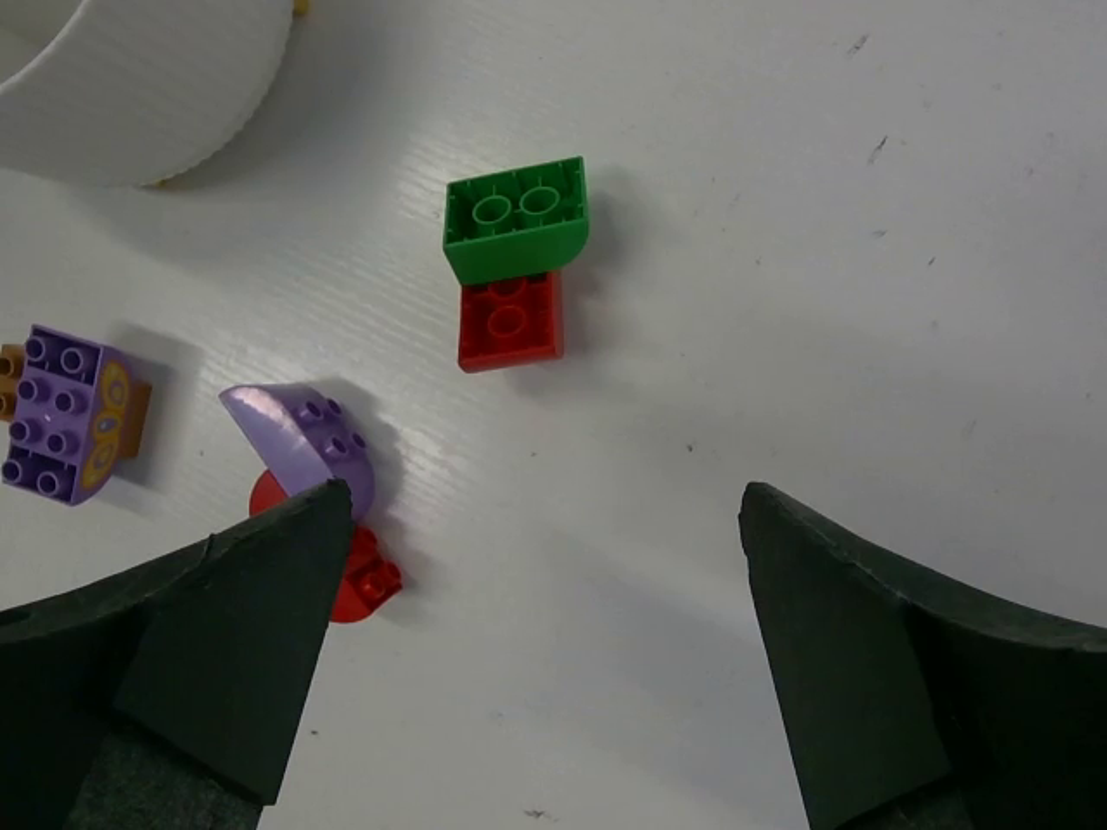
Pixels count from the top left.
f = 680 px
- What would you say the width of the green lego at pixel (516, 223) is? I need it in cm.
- 4.7 centimetres.
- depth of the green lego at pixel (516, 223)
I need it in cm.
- 22.6 centimetres.
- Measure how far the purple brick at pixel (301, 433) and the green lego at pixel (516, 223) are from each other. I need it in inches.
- 4.1 inches.
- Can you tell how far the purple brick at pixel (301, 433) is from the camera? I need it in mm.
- 237 millimetres.
